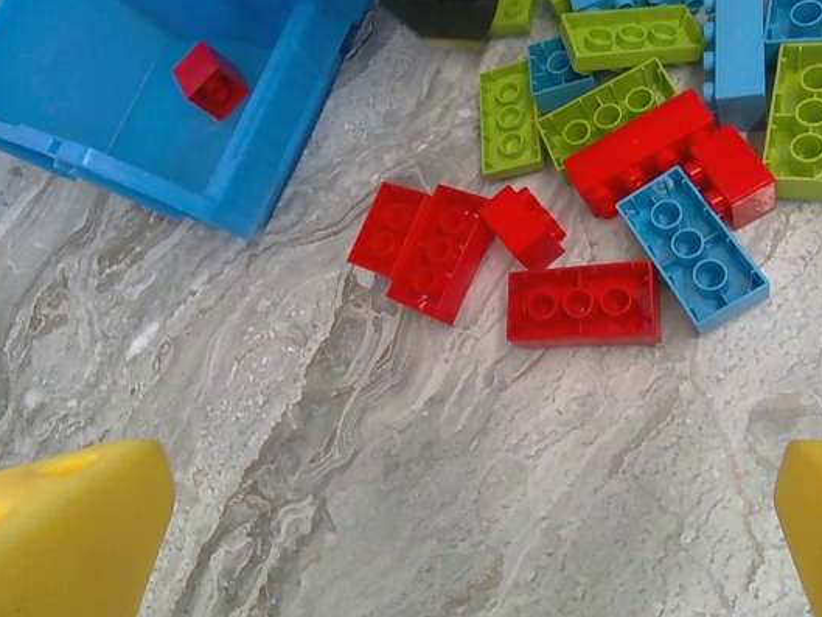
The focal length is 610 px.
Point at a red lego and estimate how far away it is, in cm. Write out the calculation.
Location: (585, 302)
Endpoints: (506, 304), (658, 302)
Size in the image = √((658 - 506)² + (304 - 302)²) = 152 px
True size ≈ 6.6 cm
Depth = focal length · true size / size in the image = 610 · 6.6 / 152 = 26.5 cm
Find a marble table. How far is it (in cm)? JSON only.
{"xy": [424, 465], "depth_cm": 29.0}
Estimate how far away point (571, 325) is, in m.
0.263
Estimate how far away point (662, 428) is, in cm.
25.0
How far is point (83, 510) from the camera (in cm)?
7.4
